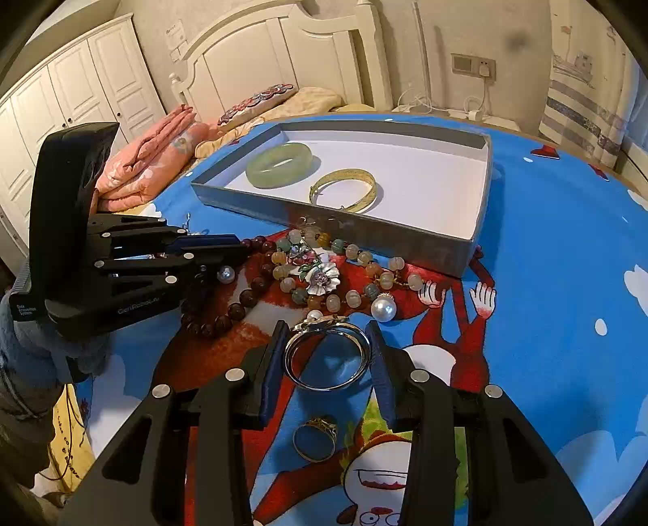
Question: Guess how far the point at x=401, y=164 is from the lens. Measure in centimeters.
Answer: 23.0 cm

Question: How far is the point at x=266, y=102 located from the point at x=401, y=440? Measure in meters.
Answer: 1.055 m

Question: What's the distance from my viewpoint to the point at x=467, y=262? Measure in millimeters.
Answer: 123 mm

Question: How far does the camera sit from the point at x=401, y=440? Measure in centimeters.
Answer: 9.0 cm

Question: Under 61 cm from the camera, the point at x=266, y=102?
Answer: Nope

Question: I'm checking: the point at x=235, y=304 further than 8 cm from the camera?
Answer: Yep

